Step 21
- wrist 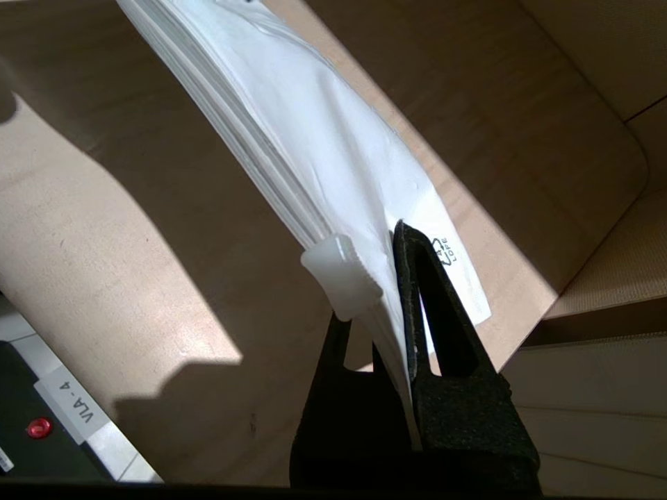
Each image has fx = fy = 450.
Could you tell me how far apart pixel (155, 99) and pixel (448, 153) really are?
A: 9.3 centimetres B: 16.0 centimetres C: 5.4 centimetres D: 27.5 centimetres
B

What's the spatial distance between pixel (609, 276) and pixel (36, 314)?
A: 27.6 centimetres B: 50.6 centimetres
A

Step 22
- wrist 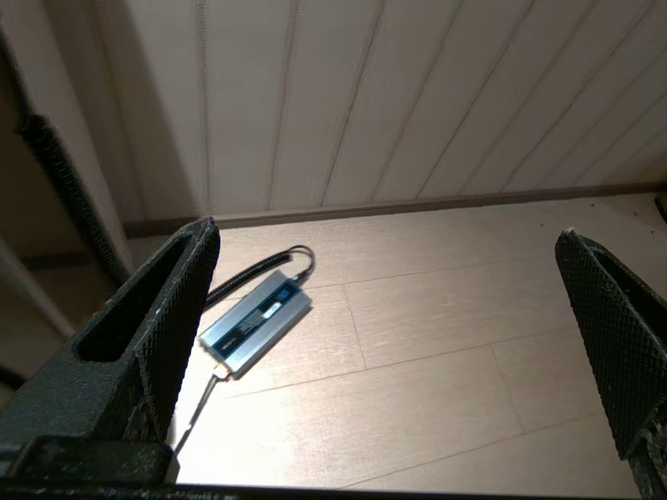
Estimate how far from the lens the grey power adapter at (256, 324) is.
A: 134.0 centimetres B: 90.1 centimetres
B

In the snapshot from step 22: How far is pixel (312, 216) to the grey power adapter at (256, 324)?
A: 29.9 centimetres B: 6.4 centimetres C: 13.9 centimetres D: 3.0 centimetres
A

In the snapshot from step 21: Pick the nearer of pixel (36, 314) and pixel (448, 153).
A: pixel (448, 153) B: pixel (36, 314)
B

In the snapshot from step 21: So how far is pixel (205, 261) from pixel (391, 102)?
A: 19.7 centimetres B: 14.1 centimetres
B

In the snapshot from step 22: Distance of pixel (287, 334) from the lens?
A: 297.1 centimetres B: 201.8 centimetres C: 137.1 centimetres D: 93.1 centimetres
D

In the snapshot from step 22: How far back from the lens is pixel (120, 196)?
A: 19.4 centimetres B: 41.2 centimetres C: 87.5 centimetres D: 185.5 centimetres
C

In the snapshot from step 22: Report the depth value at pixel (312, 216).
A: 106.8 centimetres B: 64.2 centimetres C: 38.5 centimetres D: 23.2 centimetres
A

